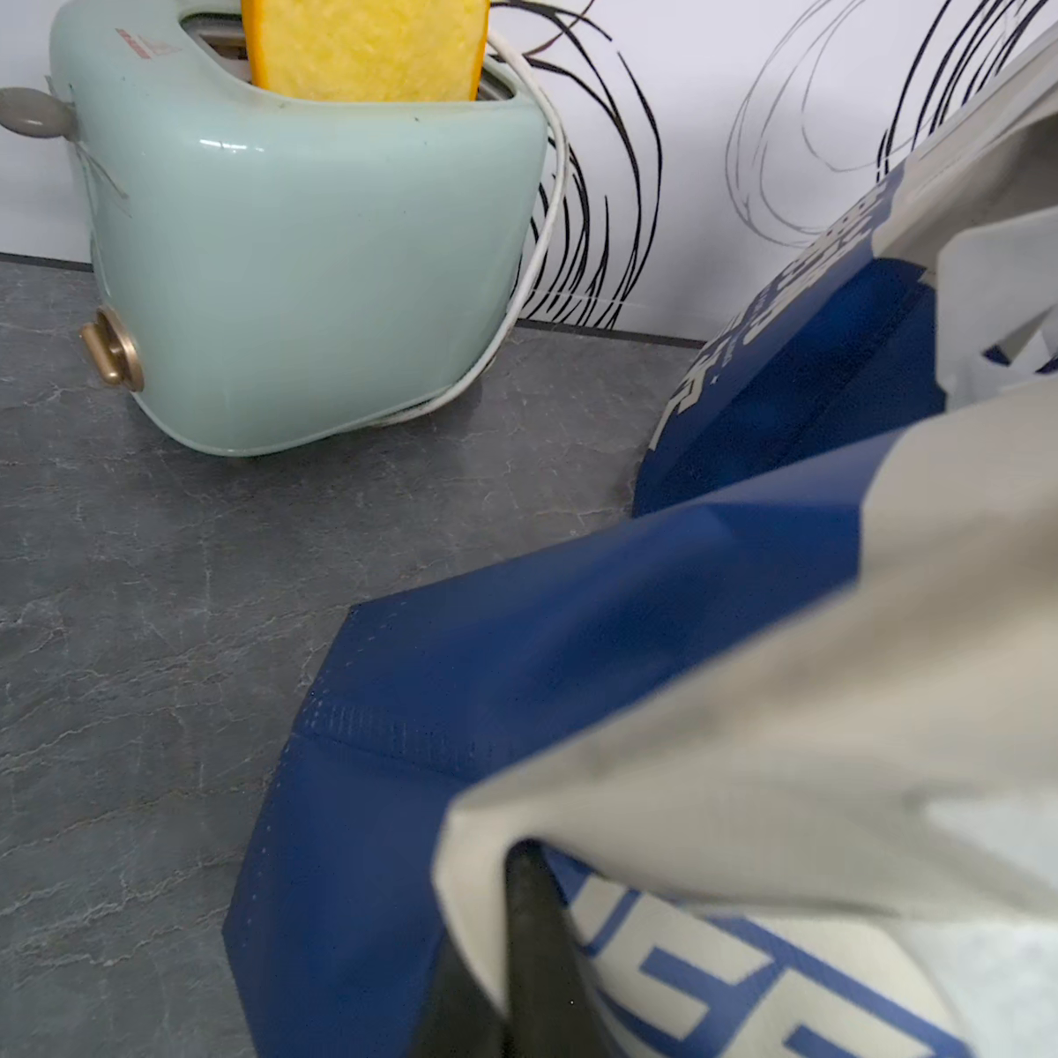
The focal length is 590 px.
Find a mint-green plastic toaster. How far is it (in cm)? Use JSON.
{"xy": [309, 236], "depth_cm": 25.0}
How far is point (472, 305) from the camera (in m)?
0.339
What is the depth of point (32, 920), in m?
0.212
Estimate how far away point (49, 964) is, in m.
0.207
